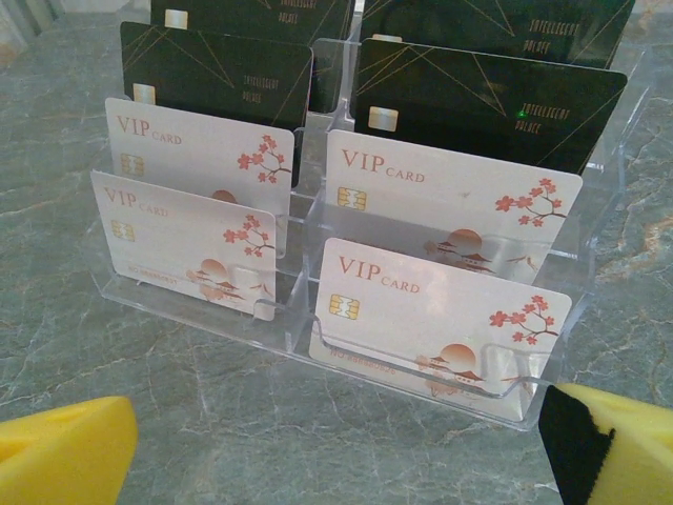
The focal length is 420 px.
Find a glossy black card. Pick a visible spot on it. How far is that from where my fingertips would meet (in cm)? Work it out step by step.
Where the fingertips would meet: pixel (336, 406), depth ~ 9.4 cm
Glossy black card: pixel (575, 32), depth ~ 13.4 cm
Forward = object depth - fingertip depth = 13.4 - 9.4 = 4.0 cm
Right of the fingertips ~ 7.9 cm
Down from the fingertips ~ -10.7 cm
Distance = sqrt(forward**2 + right**2 + down**2) = sqrt(4.0**2 + 7.9**2 + (-10.7)**2) = 13.9 cm
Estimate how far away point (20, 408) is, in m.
0.17
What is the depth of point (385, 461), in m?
0.15
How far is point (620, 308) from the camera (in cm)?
18.7
